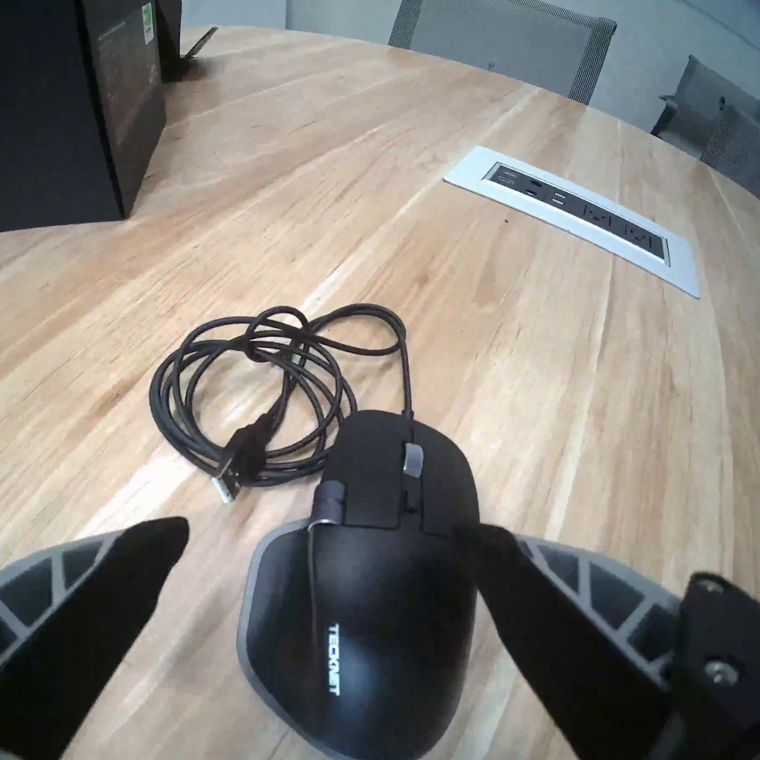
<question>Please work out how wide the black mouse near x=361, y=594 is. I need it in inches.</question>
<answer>3.1 in</answer>
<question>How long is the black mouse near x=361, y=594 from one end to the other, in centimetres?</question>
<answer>11.8 cm</answer>
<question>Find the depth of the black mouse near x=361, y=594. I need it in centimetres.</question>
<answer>11.3 cm</answer>
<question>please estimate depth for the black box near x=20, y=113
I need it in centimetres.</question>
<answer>20.7 cm</answer>
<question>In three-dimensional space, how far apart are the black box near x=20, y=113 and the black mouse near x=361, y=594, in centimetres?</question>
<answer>31.7 cm</answer>
